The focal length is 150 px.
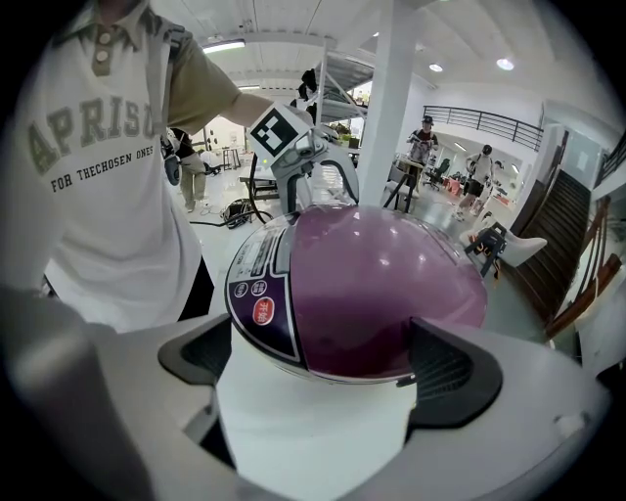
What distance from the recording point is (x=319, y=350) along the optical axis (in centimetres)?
8.8

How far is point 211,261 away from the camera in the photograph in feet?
4.860

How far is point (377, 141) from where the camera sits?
1.028 metres

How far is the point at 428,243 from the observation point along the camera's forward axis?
0.390ft

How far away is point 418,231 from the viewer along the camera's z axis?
0.426 feet

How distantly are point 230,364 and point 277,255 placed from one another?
26.6cm

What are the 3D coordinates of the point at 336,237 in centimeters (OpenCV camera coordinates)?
(2.0, -0.9, 14.6)

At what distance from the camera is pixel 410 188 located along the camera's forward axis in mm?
1266

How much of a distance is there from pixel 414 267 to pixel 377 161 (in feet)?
4.507

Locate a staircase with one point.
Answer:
(575, 256)

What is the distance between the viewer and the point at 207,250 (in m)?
1.617

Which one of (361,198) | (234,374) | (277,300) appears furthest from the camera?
(361,198)

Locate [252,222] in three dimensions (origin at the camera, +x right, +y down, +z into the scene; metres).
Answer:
(-0.954, -0.352, 2.052)

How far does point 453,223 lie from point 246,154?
6.413 m

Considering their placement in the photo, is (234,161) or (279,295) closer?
(279,295)

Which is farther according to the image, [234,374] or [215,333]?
[234,374]

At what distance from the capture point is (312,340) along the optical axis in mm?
92

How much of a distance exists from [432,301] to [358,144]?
1.863 meters
